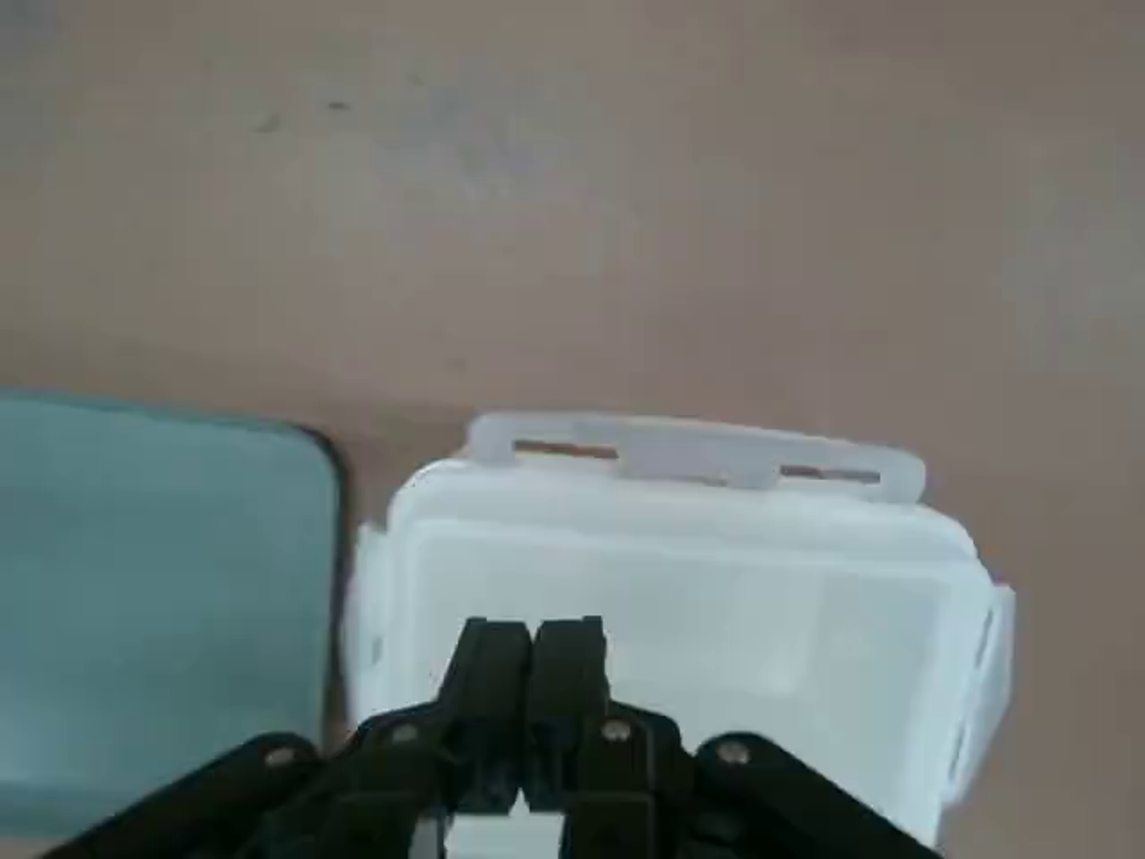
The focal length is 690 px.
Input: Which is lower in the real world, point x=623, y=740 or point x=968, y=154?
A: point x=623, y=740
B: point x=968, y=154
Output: B: point x=968, y=154
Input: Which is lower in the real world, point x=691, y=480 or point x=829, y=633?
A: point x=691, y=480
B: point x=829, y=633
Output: B: point x=829, y=633
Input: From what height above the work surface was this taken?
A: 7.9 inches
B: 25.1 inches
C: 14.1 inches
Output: C: 14.1 inches
